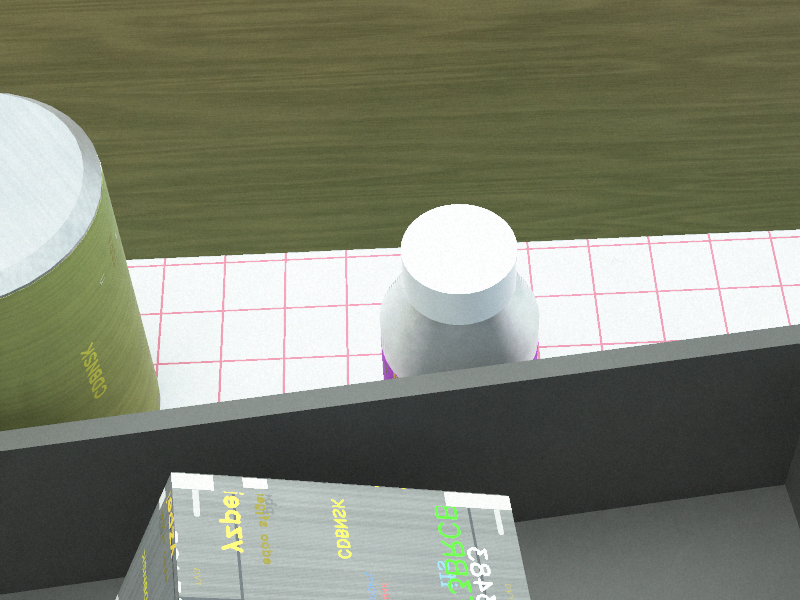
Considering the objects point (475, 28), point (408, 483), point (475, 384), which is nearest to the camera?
point (475, 384)

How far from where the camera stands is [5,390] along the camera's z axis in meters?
0.426

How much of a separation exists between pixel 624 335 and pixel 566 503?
0.233 feet

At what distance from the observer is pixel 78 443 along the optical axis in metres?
0.410

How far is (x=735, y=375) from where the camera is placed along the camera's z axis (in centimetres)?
42.8

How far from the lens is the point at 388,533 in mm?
389

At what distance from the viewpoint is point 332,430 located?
1.383 feet

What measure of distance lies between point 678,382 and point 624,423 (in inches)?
0.82

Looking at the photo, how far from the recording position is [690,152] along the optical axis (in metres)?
1.023

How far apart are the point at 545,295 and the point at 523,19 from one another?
1.422 ft

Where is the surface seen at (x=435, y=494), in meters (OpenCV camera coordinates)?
(0.009, 0.048, 0.402)

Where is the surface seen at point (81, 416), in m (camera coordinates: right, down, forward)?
(-0.088, 0.032, 0.450)

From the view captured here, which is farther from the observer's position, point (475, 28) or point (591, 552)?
point (475, 28)

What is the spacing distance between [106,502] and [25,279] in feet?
0.226

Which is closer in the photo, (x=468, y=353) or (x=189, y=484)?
(x=189, y=484)

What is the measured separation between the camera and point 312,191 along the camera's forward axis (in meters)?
1.041

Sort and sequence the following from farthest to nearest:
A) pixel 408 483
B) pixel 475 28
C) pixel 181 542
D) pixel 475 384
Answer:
pixel 475 28, pixel 408 483, pixel 475 384, pixel 181 542

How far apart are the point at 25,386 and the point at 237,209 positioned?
2.065 feet

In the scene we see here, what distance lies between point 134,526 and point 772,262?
0.225 meters

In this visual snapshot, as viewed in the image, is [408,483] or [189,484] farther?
[408,483]

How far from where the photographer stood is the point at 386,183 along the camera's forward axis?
1.037 metres

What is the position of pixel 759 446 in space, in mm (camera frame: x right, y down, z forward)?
(101, 41, 458)

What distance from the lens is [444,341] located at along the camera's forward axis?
1.391 ft
